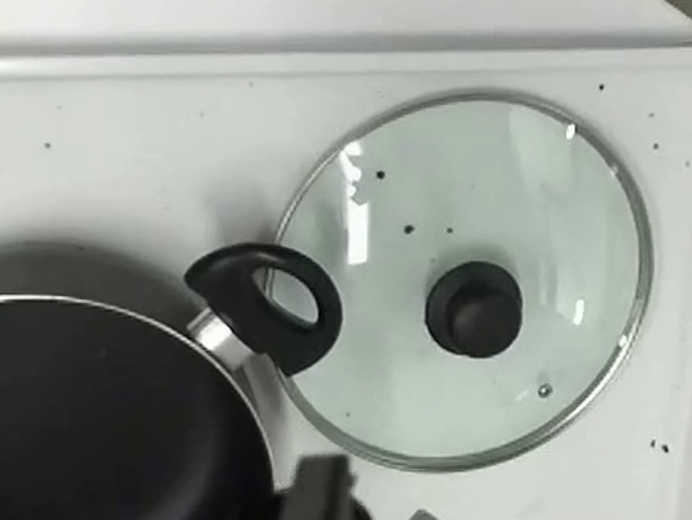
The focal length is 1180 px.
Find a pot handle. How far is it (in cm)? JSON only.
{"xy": [290, 337], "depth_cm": 59.6}
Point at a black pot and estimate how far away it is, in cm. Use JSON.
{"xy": [26, 474], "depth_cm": 71.3}
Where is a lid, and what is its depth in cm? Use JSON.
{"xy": [469, 213], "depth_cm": 71.8}
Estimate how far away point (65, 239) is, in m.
0.667
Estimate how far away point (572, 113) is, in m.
0.704
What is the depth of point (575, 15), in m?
0.678
